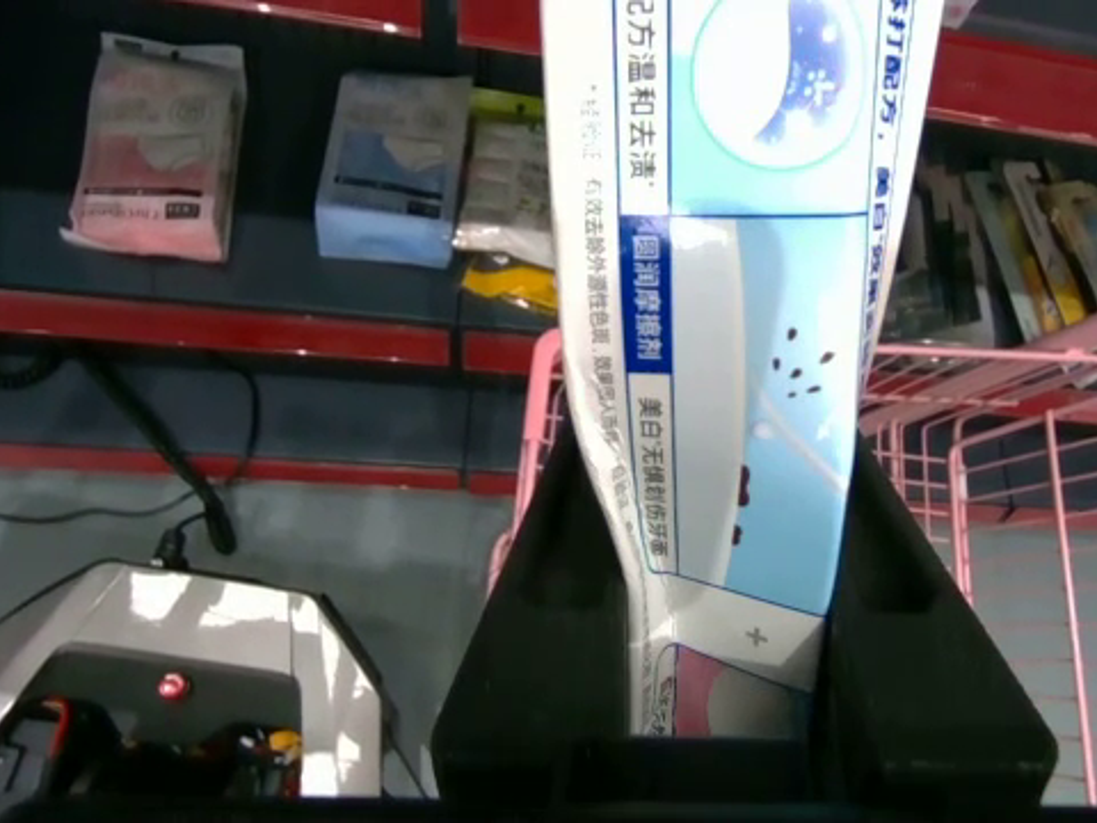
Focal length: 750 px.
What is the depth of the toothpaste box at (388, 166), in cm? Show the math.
True span ≈ 10.9 cm
Edges: (325, 161), (457, 173)
Span in pixels = √((457 - 325)² + (173 - 161)²) = 133 px
Distance = focal length · true span / span in pixels = 750 · 10.9 / 133 = 61.5 cm
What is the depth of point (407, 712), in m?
1.05
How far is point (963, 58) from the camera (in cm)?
33.5
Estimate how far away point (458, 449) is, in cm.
103.4
